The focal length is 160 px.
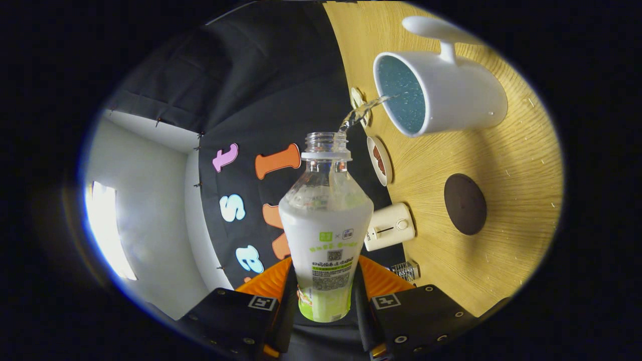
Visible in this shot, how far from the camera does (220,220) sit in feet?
3.261

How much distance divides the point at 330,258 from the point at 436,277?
381 mm

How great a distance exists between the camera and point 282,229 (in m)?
0.811

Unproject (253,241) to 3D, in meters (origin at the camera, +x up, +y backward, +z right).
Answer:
(-0.379, -0.873, -0.440)

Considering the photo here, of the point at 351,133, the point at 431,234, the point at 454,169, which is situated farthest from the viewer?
the point at 351,133

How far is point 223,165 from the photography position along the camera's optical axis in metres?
1.038

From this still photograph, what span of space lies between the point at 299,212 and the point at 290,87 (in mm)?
1211

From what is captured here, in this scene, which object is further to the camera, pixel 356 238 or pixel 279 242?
pixel 279 242

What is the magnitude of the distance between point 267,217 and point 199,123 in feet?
4.533

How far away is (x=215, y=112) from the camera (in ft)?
3.603

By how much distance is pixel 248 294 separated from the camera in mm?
68

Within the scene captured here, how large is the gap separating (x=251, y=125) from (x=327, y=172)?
114.8cm

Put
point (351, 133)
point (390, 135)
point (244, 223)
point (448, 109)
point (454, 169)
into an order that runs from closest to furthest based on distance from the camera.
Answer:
point (448, 109) → point (454, 169) → point (390, 135) → point (351, 133) → point (244, 223)

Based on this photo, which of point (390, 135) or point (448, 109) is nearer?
point (448, 109)

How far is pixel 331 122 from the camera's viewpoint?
0.814 metres

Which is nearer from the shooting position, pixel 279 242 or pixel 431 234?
pixel 431 234

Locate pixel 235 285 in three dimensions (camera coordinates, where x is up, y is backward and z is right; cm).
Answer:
(-91.3, -94.9, -73.5)

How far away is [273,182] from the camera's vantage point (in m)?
0.862

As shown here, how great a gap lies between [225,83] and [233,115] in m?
0.344

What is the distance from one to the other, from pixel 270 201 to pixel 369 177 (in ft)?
1.759

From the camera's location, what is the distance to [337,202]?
8.4 cm

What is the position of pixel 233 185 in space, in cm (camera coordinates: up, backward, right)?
(1.0, -96.4, -60.5)

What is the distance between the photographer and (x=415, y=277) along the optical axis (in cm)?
39.8
